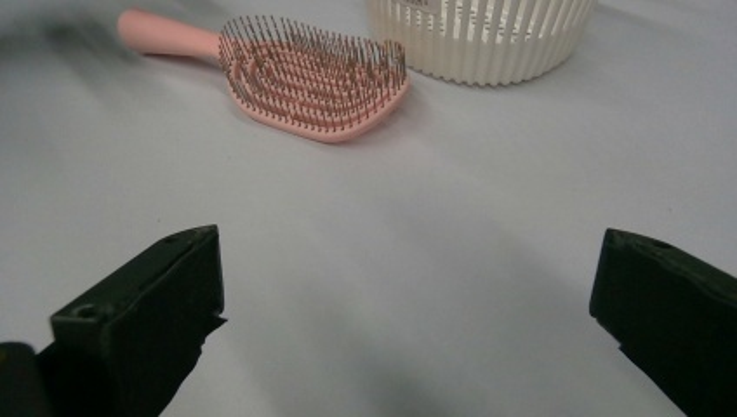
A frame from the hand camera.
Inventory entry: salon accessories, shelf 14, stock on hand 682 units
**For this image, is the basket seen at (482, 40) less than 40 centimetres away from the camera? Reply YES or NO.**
YES

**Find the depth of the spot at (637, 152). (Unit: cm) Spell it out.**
nineteen centimetres

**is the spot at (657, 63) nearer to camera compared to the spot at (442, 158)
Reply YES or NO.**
NO

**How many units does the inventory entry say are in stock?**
The entry lists 682 units in stock.

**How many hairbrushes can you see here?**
There is one hairbrush.

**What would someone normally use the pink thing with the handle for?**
Brushing or detangling hair.

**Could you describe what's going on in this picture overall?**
A pink hairbrush lies bristles up on a plain, pale surface, next to a white slotted basket that is cut off by the top edge. Two dark gripper fingers reach in from the lower left and lower right, with nothing between them.

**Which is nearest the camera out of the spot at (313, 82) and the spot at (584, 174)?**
the spot at (584, 174)

